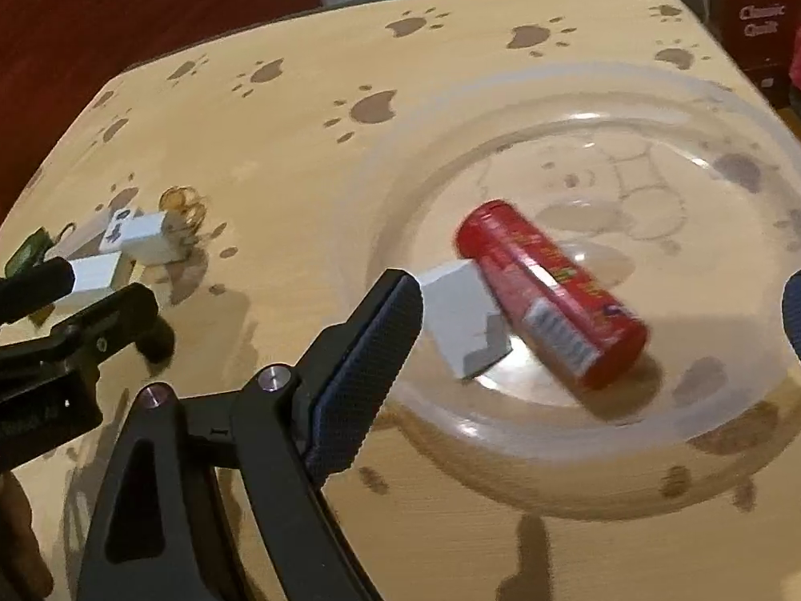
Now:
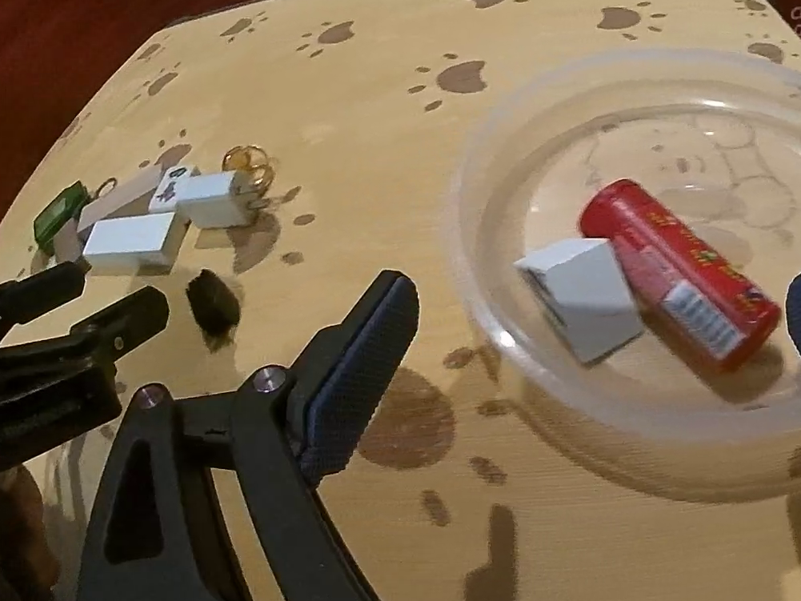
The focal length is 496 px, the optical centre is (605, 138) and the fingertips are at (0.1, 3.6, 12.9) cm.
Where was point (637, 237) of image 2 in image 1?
[501, 256]
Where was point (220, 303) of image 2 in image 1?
[157, 334]
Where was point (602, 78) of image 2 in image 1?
[500, 99]
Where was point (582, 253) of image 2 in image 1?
[447, 274]
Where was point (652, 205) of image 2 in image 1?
[519, 224]
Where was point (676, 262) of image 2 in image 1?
[538, 280]
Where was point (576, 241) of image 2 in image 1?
[453, 263]
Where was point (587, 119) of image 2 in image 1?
[484, 141]
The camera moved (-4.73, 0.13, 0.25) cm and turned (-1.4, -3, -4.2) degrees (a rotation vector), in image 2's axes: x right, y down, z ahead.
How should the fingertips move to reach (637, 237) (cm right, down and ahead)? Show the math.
Match in image 1: (501, 256)
Lens distortion: small
With the camera's turn undone = (501, 256) rotated by (1.4, 3, 4.2) degrees = (521, 235)
Shift in x = 521 − 637 = -116 px
Pixels from centre = 521 − 605 = -84 px
Depth = (focal length × move right − pixels from centre × move ahead) ÷ shift = (496 × (-4.73) − (-84) × 0.25) ÷ (-116) = (-2346.08 − (-21)) ÷ (-116) = -2325.08 ÷ (-116) = 20.0 cm
Right of the camera = (x − centre x) × depth ÷ focal length = (637 − 605) × 20.0 ÷ 496 = 1.3 cm
Down from the camera = (y − centre y) × depth ÷ focal length = (237 − 138) × 20.0 ÷ 496 = 4.0 cm
Offset = (right, down, depth) − fingertips = (1.3, 4.0, 20.0) − (0.1, 3.6, 12.9) = (1.2, 0.4, 7.1) cm
Would the fingertips close on that exact spot? no
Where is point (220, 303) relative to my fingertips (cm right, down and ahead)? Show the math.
Match in image 1: (157, 334)
Lens distortion: too large to triangulate
Depth by eye ≈ 16.9 cm
Right of the camera ≈ -17.9 cm
Down from the camera ≈ 7.7 cm
Offset = (right, down, depth) − fingertips = (-17.9, 7.7, 16.9) − (0.1, 3.6, 12.9) = (-18.0, 4.1, 4.0) cm
Would the fingertips close on that exact spot? no
